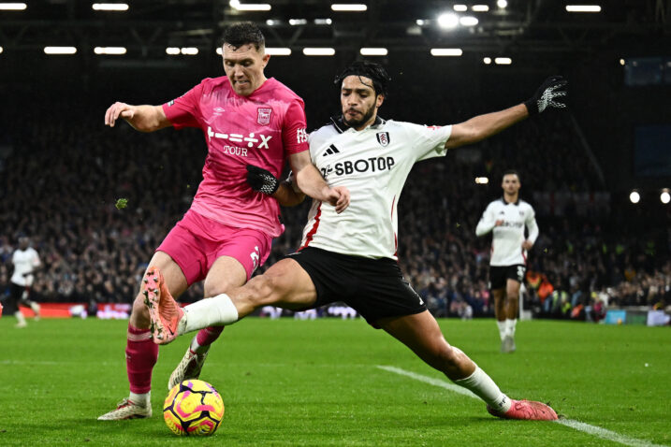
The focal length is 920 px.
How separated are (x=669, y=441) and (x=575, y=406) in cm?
191

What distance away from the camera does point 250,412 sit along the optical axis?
6.72 metres

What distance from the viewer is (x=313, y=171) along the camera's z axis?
5.86 meters

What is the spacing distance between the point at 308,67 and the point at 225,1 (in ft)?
36.6

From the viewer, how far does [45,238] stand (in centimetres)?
3378

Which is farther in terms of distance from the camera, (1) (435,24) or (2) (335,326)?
(1) (435,24)

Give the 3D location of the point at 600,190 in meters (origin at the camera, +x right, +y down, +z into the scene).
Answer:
(10.64, -1.34, 37.16)

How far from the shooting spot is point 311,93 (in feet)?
128

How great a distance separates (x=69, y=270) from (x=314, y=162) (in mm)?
27470

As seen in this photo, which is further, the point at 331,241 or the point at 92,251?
the point at 92,251

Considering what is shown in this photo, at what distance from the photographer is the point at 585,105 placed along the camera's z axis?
38.7 m

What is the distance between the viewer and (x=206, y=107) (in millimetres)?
6305

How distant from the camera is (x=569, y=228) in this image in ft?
117

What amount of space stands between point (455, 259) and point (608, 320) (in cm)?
736

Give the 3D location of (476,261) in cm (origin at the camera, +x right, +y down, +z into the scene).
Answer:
(506, 136, 3312)

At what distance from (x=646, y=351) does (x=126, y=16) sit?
838 inches

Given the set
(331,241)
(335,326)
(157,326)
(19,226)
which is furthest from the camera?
(19,226)

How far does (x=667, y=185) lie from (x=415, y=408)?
3064 cm

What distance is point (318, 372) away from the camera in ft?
34.1

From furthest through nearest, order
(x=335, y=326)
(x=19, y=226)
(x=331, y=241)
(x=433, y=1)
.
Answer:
(x=19, y=226)
(x=433, y=1)
(x=335, y=326)
(x=331, y=241)

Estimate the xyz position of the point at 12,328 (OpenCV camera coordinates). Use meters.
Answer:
(-7.25, 2.36, 20.77)

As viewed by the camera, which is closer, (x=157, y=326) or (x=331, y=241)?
(x=157, y=326)

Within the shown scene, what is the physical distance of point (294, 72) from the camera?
39.2 m
